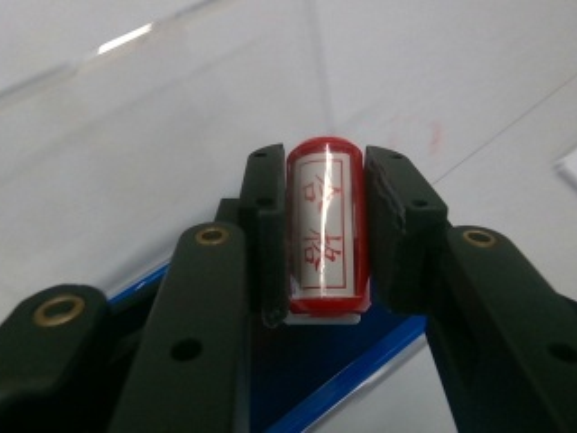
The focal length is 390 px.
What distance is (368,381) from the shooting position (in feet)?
0.525

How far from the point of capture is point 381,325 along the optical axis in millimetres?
154

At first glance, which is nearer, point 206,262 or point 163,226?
point 206,262

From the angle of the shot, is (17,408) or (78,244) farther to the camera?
(78,244)

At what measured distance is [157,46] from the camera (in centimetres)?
22.7

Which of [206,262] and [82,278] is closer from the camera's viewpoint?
[206,262]

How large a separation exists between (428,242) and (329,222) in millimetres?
27

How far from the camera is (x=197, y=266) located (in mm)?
72

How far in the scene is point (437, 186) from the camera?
0.193 metres

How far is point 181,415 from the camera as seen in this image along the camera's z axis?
0.150 feet

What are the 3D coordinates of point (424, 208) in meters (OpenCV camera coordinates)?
(0.029, -0.002, 0.082)

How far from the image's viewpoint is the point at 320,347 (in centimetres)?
15.2

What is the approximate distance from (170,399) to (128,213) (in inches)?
6.10

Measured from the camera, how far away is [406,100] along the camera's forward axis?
214 mm

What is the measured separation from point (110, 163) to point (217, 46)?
0.299 feet

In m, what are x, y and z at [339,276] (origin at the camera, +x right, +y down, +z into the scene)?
(0.013, 0.015, 0.099)

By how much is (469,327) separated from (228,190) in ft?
0.470
